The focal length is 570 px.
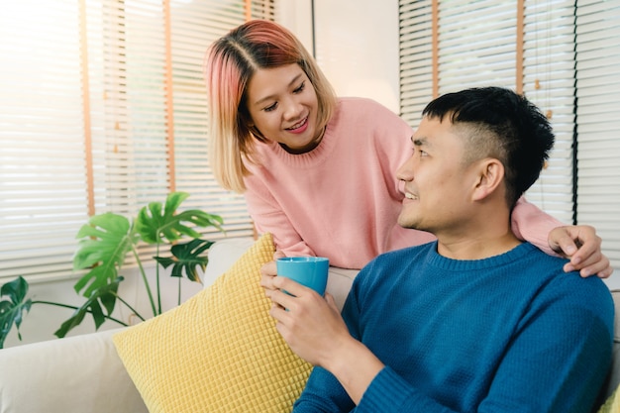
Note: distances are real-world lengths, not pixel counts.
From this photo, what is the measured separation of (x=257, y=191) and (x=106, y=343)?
1.94 ft

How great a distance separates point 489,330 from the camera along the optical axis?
963mm

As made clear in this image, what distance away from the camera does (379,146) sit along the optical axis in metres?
1.59

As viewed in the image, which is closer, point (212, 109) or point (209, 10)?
point (212, 109)

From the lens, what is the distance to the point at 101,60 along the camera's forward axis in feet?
10.7

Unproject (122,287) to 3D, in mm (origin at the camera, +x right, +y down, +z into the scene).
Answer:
(-1109, 480, 3369)

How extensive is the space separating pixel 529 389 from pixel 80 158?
2922 millimetres

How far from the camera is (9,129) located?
2.92 meters

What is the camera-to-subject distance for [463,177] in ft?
3.55

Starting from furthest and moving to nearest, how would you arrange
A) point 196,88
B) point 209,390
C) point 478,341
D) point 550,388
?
point 196,88
point 209,390
point 478,341
point 550,388

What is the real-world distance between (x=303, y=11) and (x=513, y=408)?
12.5 ft

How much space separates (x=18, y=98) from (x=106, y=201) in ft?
2.32

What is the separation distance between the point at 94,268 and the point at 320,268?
2.14m

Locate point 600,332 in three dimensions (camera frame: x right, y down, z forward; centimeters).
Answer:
(44, 19, 85)

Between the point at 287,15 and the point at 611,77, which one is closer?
the point at 611,77

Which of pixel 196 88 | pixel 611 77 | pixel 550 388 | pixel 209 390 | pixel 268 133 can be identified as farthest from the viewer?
pixel 196 88

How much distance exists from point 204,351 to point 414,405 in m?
0.59

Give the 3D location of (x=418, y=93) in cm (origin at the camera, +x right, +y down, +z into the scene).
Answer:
(72, -75, 376)

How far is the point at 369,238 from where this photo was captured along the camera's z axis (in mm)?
1613

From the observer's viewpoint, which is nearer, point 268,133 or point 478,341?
point 478,341

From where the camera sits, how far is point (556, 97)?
304 cm

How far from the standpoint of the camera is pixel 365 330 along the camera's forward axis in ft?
3.94

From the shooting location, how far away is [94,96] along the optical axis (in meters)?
3.23
